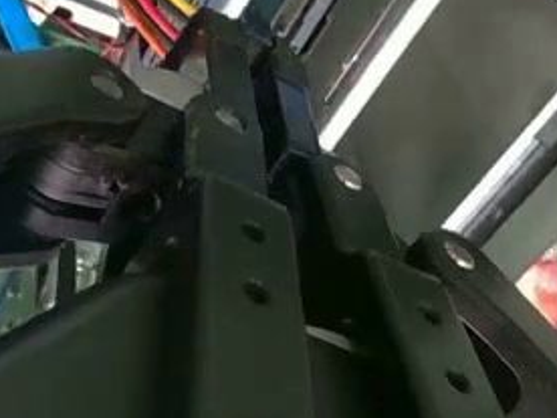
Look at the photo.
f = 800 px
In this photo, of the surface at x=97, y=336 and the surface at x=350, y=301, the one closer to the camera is the surface at x=97, y=336.
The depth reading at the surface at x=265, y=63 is 152 millimetres.
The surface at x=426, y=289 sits 102 millimetres from the camera.
